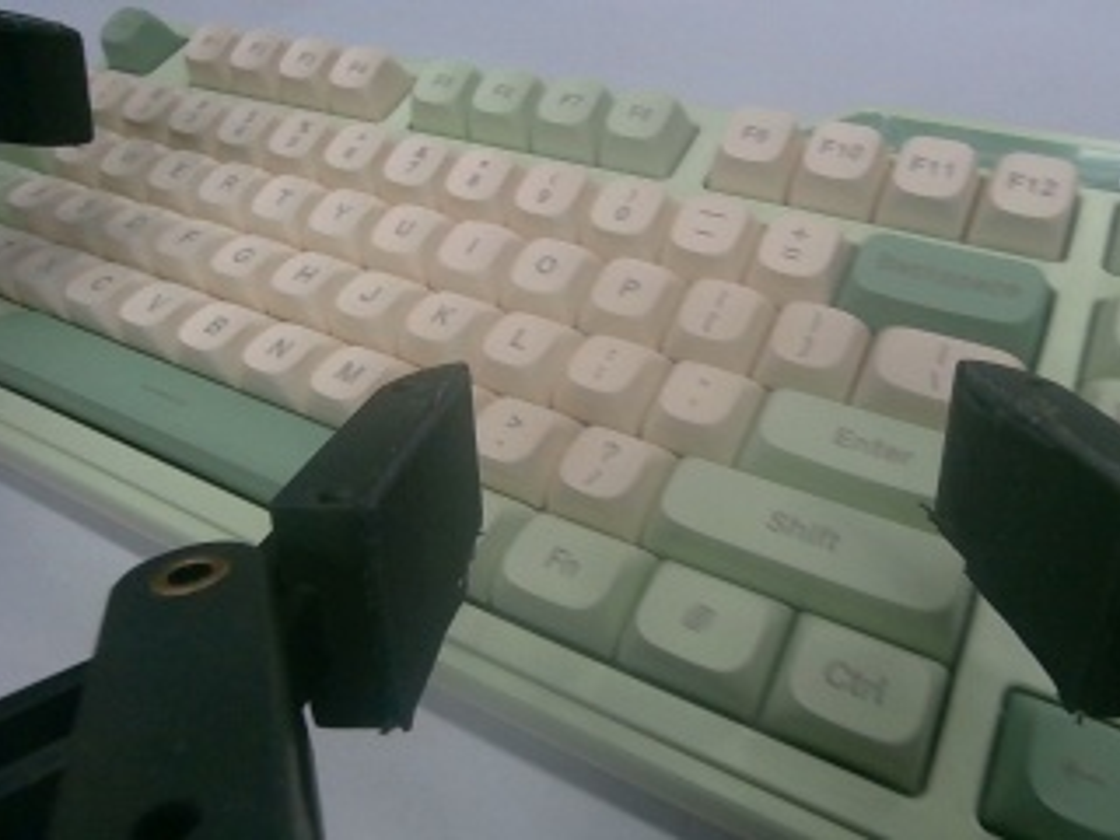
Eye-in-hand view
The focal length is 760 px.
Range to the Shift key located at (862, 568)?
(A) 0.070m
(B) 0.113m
(B)
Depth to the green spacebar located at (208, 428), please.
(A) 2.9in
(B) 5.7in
(B)
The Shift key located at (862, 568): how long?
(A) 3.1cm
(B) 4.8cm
(B)
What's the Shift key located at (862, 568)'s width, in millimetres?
17mm
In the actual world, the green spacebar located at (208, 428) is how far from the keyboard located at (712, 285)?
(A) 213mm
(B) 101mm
(B)
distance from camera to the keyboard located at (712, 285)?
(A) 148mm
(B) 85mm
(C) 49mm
(A)
